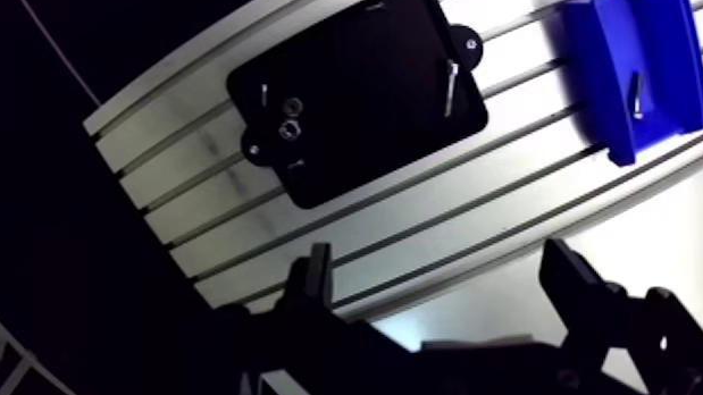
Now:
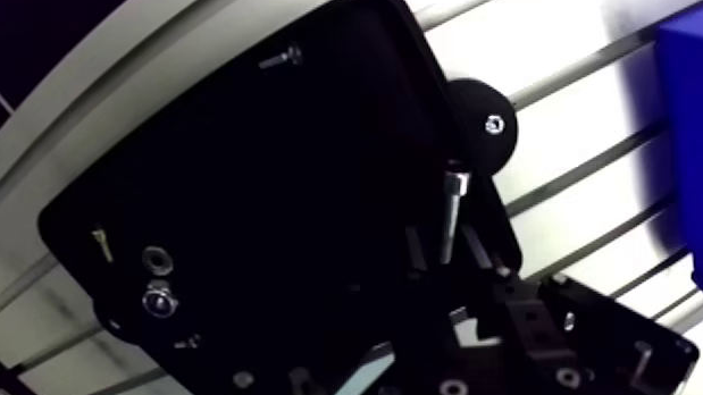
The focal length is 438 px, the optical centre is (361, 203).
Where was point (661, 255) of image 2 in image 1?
[585, 143]
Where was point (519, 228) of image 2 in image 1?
[488, 105]
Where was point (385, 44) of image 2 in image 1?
[421, 5]
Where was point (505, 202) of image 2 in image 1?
[479, 88]
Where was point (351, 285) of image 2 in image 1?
[398, 127]
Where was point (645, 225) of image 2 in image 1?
[570, 119]
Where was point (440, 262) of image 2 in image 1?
[443, 115]
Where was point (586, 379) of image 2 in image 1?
on the gripper
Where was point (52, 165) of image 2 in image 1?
[239, 51]
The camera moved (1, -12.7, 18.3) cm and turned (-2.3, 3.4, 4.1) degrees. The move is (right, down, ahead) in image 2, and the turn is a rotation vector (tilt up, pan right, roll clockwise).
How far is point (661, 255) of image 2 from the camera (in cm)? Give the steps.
Match in image 1: (585, 143)
Lens distortion: too large to triangulate
Estimated depth ≈ 22.7 cm
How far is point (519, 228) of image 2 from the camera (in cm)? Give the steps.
Match in image 1: (488, 105)
Lens distortion: too large to triangulate
Estimated depth ≈ 21.1 cm
